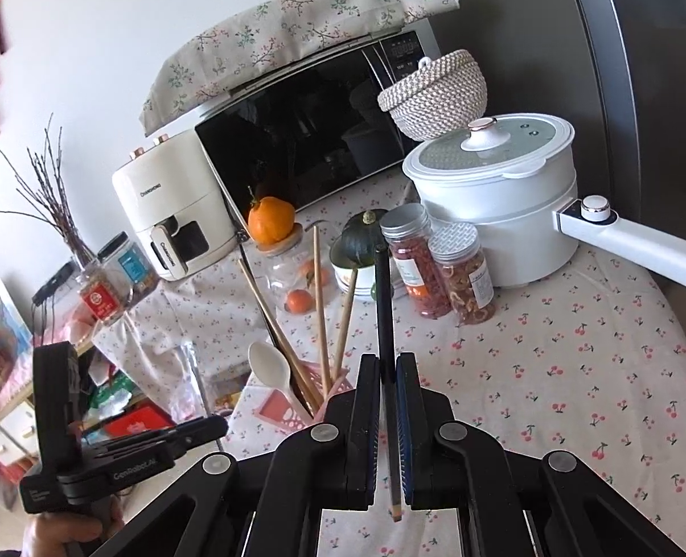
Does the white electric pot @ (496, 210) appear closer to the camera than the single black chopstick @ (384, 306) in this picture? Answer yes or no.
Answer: no
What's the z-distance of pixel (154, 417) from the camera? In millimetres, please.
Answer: about 954 millimetres
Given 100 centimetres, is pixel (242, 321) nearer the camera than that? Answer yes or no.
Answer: yes
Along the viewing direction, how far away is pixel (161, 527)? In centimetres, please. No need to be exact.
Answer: about 5 centimetres
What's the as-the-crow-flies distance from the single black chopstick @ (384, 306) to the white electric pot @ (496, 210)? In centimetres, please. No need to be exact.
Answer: about 29 centimetres
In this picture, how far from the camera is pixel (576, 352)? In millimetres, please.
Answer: about 311 millimetres
